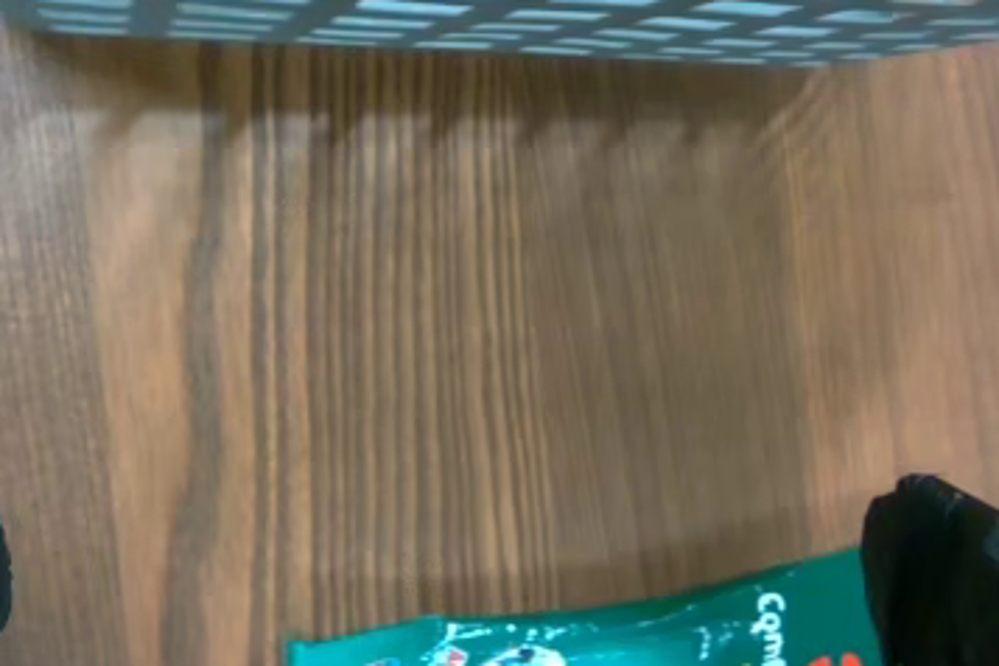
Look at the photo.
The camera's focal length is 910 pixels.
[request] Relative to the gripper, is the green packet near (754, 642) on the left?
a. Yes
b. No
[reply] b.
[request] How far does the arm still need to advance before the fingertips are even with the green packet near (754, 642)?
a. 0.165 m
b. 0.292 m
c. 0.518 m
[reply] a.
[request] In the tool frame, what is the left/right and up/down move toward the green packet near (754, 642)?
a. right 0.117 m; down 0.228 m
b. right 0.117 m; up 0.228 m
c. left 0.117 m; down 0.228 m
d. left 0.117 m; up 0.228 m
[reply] a.
